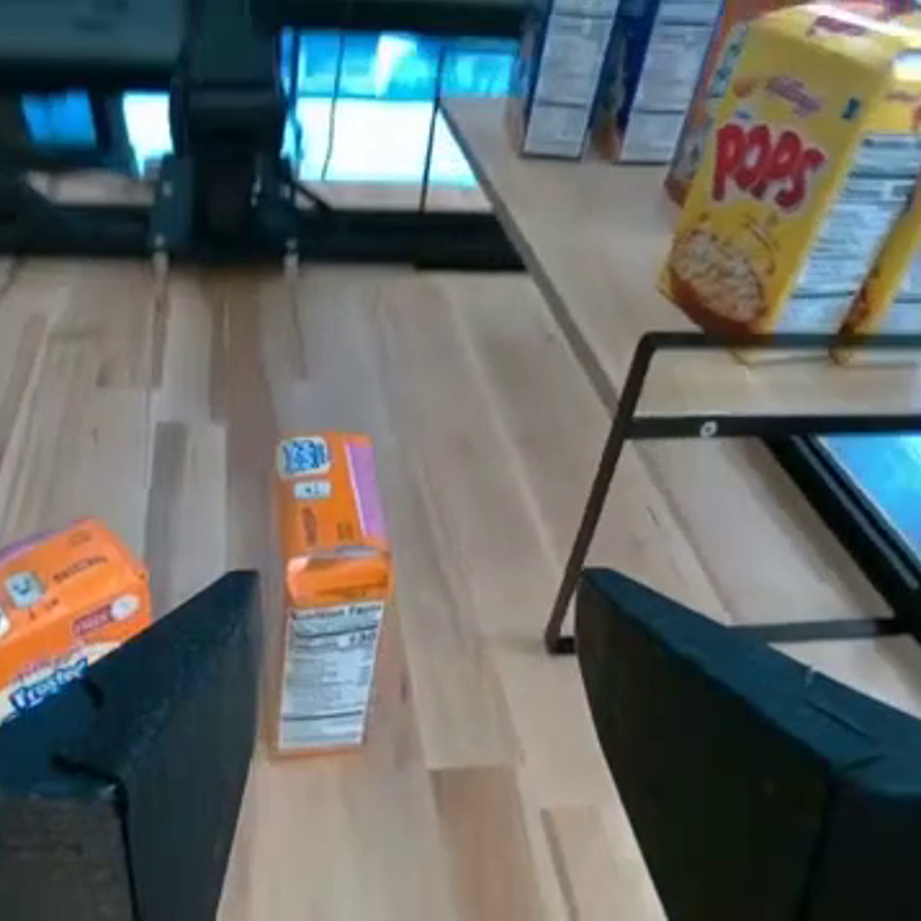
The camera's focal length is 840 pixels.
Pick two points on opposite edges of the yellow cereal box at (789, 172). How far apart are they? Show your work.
Actual span: about 8.1 cm
Opposite edges: (709, 143), (899, 213)
Span in pixels = sqrt((899 - 709)^2 + (213 - 143)^2) = 202 px
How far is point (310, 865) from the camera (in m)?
0.329
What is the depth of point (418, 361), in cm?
61.7
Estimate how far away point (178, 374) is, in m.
0.581
